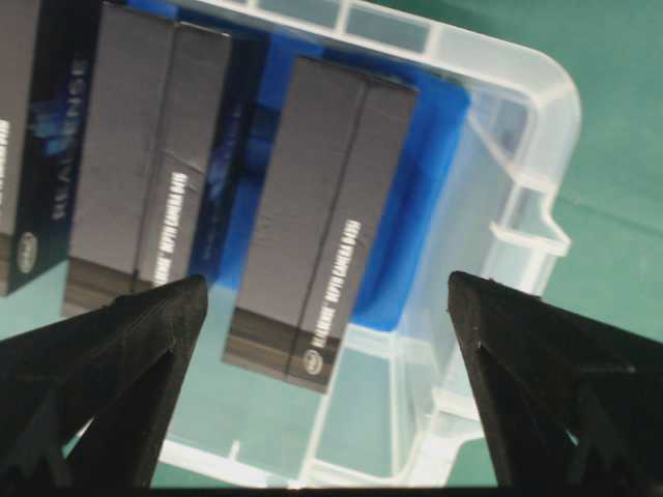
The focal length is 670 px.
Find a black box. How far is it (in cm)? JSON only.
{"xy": [346, 116], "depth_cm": 27.6}
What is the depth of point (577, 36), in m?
0.365
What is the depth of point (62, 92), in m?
0.317
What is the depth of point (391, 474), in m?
0.286
